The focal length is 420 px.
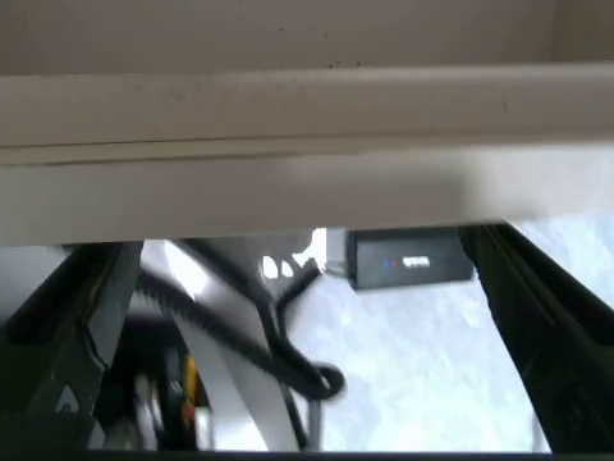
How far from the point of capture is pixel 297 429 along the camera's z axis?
0.523 m

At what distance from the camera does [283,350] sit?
1.620 ft

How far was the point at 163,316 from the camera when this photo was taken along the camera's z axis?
0.444 metres

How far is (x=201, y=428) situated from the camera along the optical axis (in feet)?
1.635

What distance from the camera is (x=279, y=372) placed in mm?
497

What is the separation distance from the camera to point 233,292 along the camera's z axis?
457 mm

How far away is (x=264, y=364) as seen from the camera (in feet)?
1.594

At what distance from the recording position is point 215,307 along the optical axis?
0.451 m
